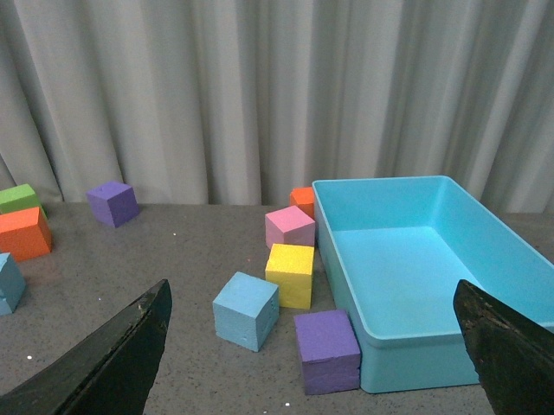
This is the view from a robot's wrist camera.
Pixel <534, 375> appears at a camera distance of 7.2 cm.
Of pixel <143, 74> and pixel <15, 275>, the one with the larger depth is pixel <143, 74>.
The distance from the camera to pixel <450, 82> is 59.4 cm.
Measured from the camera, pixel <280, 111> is 66.3 cm away.
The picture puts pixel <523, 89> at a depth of 61.2 cm.
